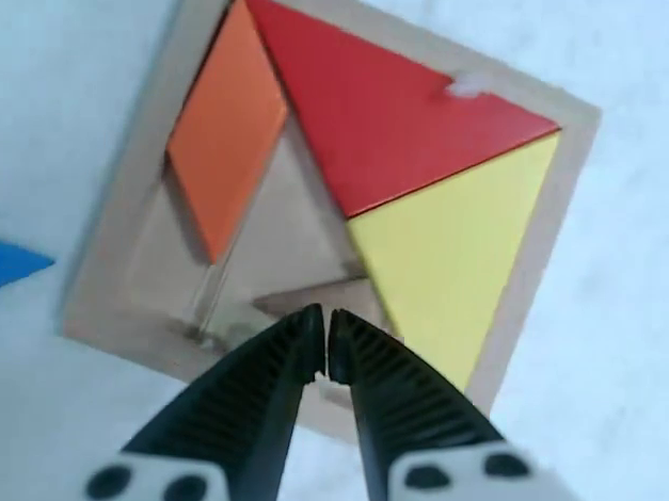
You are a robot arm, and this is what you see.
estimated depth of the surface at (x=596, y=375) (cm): 15
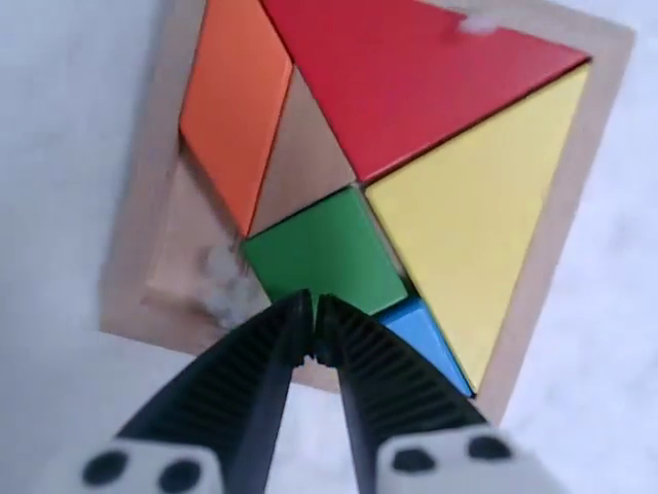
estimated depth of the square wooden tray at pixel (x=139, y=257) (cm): 13
